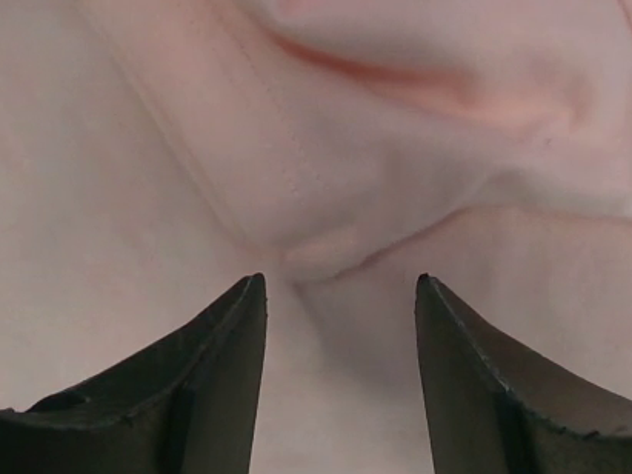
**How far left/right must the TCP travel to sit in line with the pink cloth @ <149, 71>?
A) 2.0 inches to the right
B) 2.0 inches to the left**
B)

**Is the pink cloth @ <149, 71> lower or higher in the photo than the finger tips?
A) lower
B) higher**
B)

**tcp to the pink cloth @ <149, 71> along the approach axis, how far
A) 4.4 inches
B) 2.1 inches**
B)

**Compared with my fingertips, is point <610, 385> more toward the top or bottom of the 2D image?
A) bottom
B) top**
A)

